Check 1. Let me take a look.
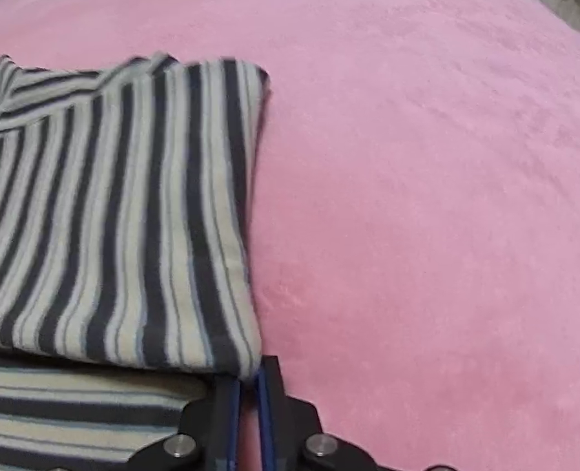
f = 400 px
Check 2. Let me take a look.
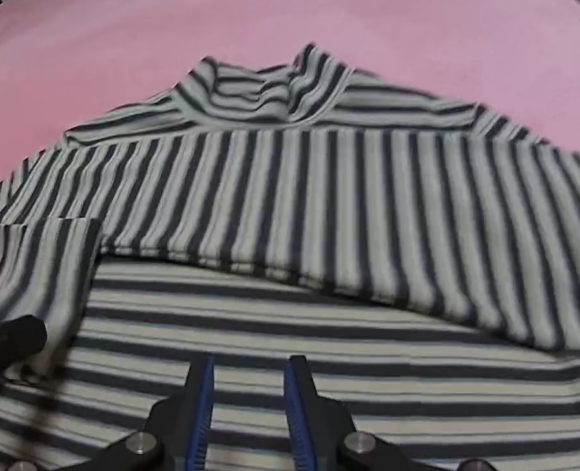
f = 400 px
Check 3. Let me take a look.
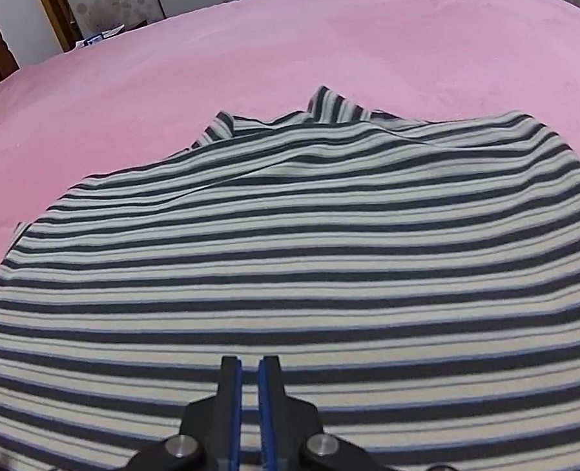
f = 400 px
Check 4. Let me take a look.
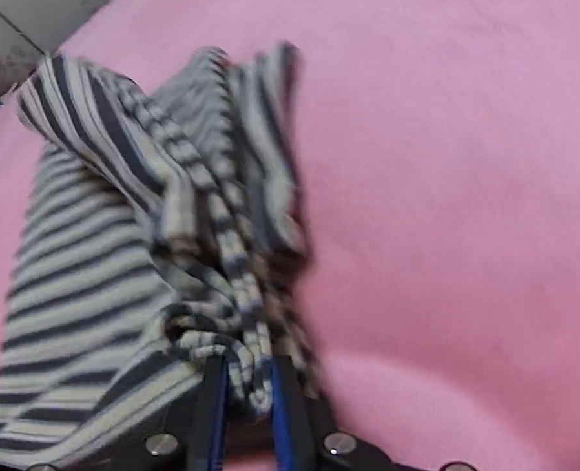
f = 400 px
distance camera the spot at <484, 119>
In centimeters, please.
Close to 17.7 centimetres.
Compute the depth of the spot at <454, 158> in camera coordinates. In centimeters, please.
17.6 centimetres or so.
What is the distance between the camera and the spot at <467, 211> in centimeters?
It's about 16.0 centimetres away.
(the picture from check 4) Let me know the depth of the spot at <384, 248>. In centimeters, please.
Maybe 16.9 centimetres.
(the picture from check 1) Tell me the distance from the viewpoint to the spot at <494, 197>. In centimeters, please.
15.0 centimetres.
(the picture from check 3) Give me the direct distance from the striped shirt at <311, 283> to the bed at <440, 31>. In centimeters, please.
I'd say 53.9 centimetres.
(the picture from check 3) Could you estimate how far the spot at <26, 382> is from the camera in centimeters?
19.5 centimetres from the camera.
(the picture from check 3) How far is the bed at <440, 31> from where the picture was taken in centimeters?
It's about 54.6 centimetres away.
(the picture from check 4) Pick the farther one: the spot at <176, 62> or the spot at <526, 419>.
The spot at <176, 62> lies farther out.
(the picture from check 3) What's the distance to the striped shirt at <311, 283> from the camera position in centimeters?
Approximately 21.4 centimetres.
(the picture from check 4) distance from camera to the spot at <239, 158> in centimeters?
That's 20.2 centimetres.
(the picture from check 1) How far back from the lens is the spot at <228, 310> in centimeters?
Close to 11.5 centimetres.
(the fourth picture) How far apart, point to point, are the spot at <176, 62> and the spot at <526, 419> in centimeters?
Around 44.5 centimetres.
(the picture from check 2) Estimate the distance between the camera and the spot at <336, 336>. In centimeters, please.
The spot at <336, 336> sits about 18.1 centimetres away.
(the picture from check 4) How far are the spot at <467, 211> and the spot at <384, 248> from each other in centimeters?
Approximately 4.1 centimetres.
